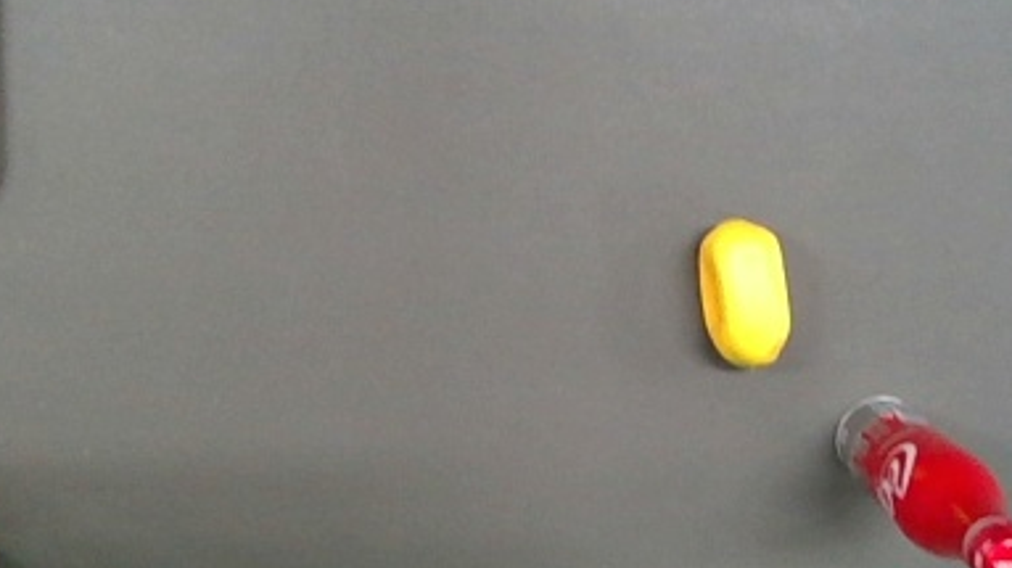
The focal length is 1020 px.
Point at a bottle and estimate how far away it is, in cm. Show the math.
Position in the image: (944, 497)
Opposite edges: (912, 541), (974, 458)
Size in pixels = √((974 − 912)² + (541 − 458)²) = 104 px
Real size ≈ 5.0 cm
Distance = focal length × real size / size in pixels = 1020 × 5.0 / 104 = 49.0 cm
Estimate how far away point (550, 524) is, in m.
0.611
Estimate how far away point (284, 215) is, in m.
0.590
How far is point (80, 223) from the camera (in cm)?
59.0
